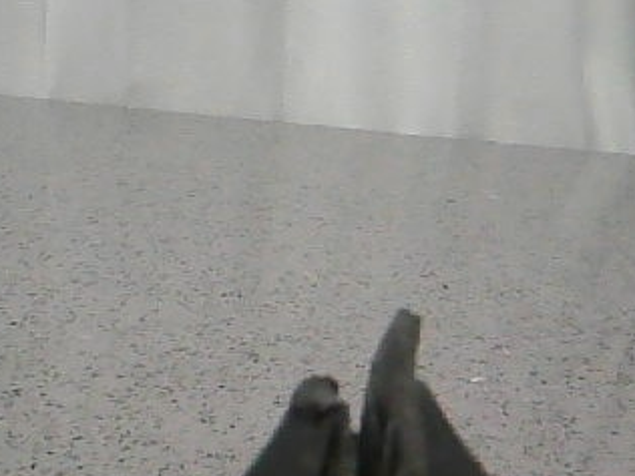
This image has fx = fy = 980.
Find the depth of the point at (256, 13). roughly 76.3 cm
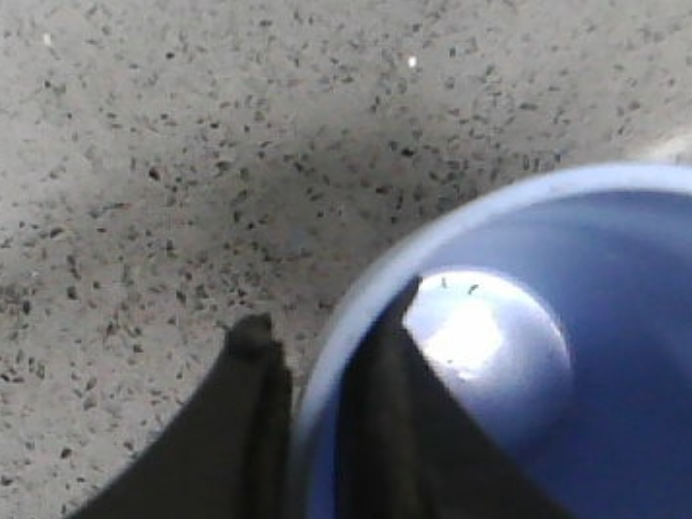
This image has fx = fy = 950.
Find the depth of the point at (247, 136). roughly 22.7 cm
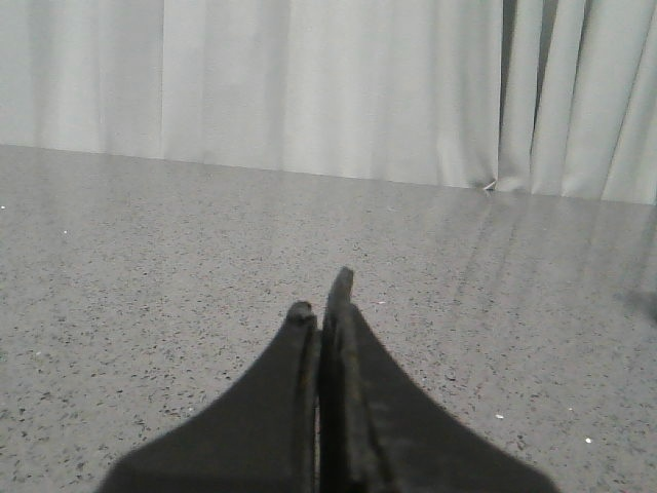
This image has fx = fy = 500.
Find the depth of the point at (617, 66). roughly 75.8 cm
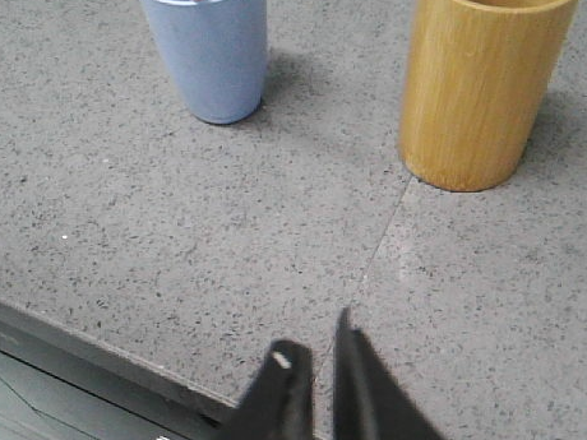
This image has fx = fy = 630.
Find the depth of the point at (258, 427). roughly 8.2 cm
